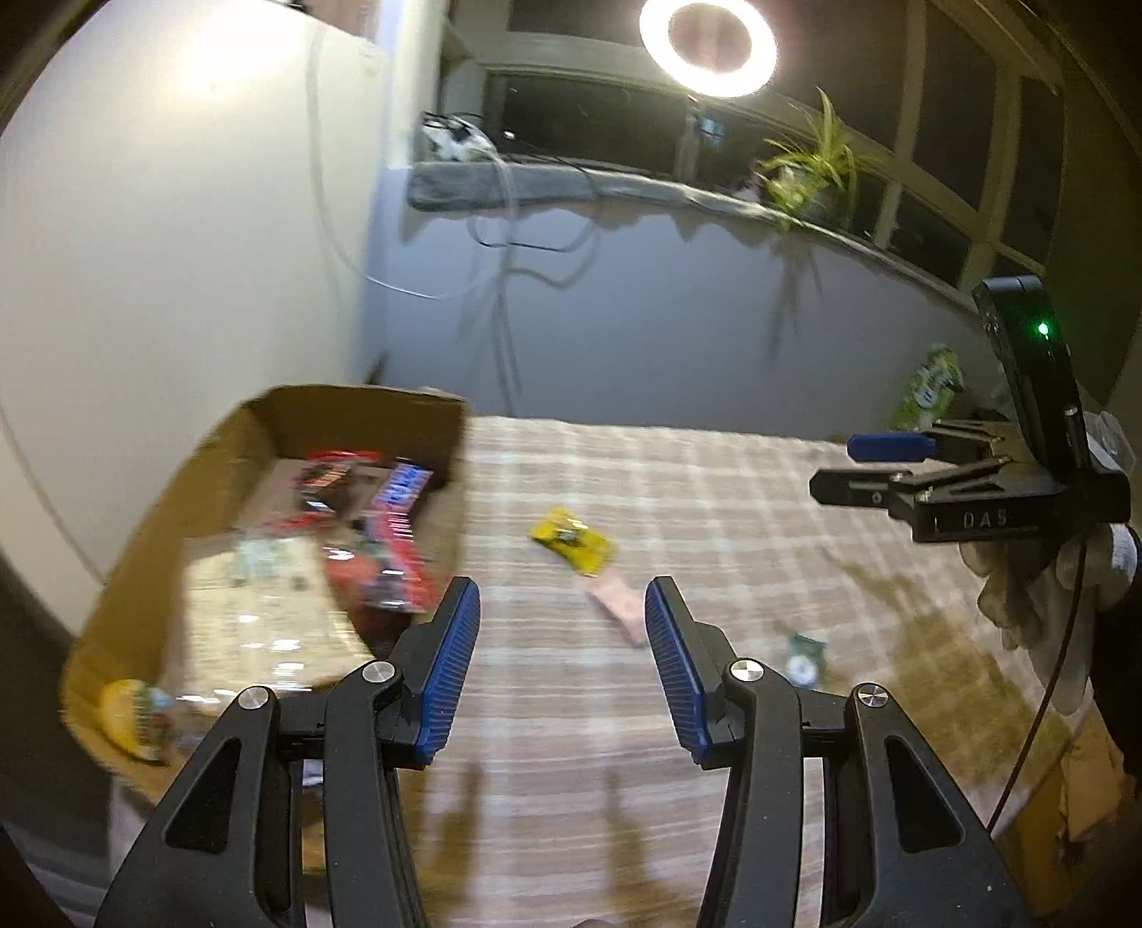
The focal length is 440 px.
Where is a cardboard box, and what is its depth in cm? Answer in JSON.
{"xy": [204, 500], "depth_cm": 20.5}
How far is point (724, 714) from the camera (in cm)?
6.8
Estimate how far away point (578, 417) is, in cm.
83.4
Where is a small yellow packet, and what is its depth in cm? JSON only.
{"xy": [589, 549], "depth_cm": 26.3}
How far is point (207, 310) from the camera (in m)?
0.23
